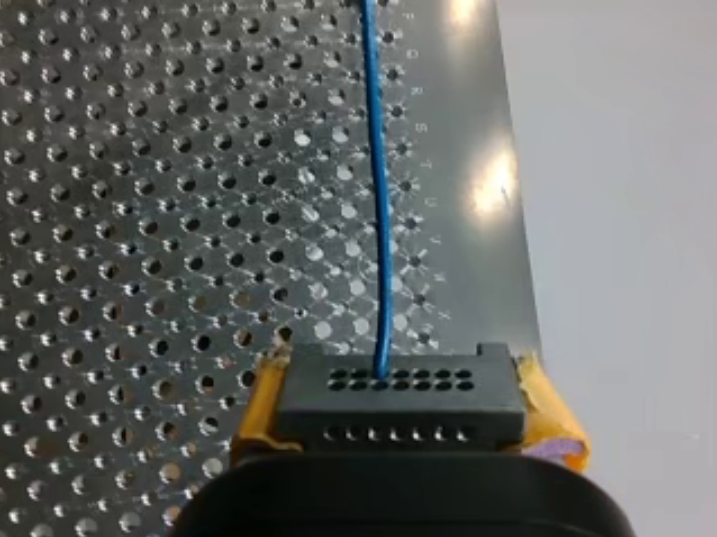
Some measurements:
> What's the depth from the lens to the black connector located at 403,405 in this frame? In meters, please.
Roughly 0.110 meters.
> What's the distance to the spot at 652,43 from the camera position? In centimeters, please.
That's 38.4 centimeters.
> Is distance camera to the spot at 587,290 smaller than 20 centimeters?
No.
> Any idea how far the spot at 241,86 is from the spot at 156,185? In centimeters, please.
Roughly 6.8 centimeters.
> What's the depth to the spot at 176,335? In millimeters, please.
Maybe 335 millimeters.
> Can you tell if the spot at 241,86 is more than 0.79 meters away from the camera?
No.
